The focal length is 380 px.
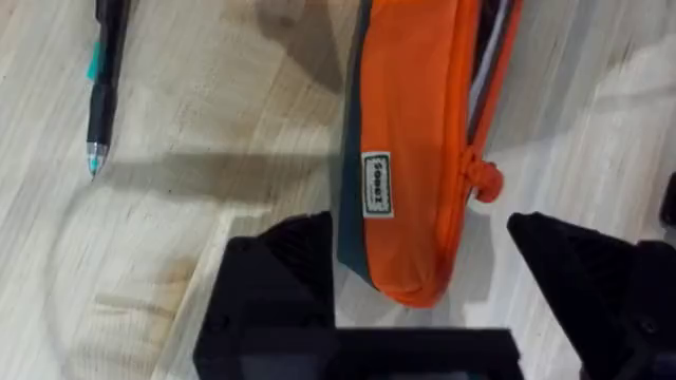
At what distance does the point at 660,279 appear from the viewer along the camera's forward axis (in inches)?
5.52

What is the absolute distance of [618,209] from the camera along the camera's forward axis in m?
0.300

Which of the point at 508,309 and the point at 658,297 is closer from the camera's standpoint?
the point at 658,297

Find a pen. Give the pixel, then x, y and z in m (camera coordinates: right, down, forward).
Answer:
(104, 78), at (-0.133, -0.067, 0.222)

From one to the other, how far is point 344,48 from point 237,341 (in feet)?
0.670

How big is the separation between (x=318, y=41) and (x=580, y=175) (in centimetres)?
22.0

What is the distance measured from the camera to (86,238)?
0.732ft

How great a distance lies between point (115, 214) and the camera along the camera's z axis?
227 mm

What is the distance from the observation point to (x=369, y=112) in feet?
0.700

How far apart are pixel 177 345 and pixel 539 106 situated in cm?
29.9

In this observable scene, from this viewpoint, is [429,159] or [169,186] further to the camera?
[169,186]

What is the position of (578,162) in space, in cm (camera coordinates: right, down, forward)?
(18.6, -2.4, 29.4)

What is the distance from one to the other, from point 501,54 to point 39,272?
0.883ft

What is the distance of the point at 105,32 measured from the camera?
223 mm

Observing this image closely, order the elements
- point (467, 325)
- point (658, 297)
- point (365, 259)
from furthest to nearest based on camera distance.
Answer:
point (467, 325), point (365, 259), point (658, 297)

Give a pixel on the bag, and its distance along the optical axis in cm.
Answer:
(411, 148), 18.5 cm

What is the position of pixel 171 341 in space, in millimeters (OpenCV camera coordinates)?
(-98, 88, 230)

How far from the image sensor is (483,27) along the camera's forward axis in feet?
0.559

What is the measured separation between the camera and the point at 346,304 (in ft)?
0.828
